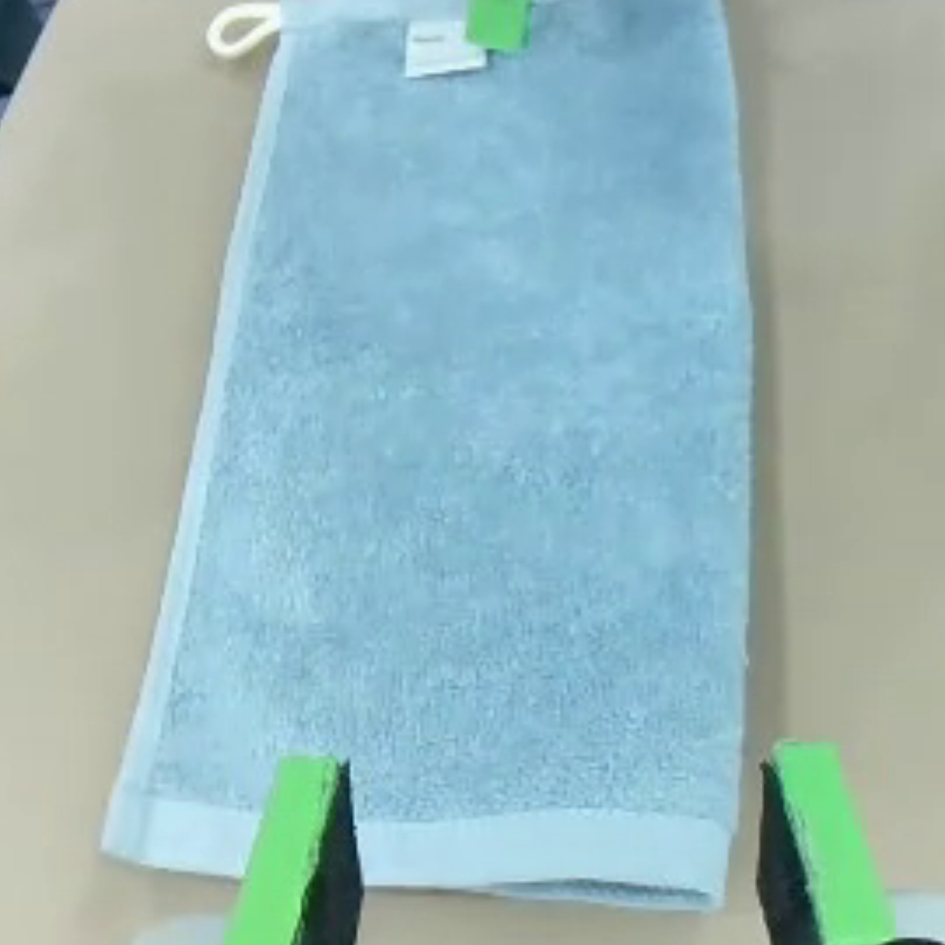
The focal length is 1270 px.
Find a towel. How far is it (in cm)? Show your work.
Pixel: (463, 544)
Edge pixels: (209, 387), (746, 427)
Size in the image = sqrt((746 - 209)^2 + (427 - 387)^2) = 538 px
Actual size: about 17.2 cm
Depth = focal length * actual size / size in the image = 1270 * 17.2 / 538 = 40.6 cm
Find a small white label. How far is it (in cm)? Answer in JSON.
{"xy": [439, 50], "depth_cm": 47.7}
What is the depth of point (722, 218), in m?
0.432
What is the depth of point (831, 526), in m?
0.373
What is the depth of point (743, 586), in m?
0.363
